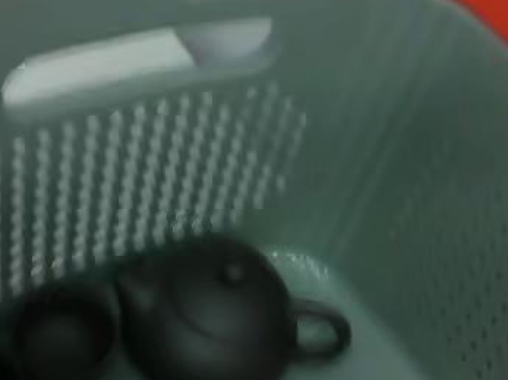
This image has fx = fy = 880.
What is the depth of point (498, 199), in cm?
34.7
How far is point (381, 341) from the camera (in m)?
0.424
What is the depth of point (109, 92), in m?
0.319
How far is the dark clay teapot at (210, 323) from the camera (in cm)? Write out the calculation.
Real size: about 6.9 cm
Edge pixels: (138, 363), (283, 283)
Size in pixels = sqrt((283 - 138)^2 + (363 - 283)^2) = 166 px
Depth = focal length * real size / size in pixels = 880 * 6.9 / 166 = 36.6 cm
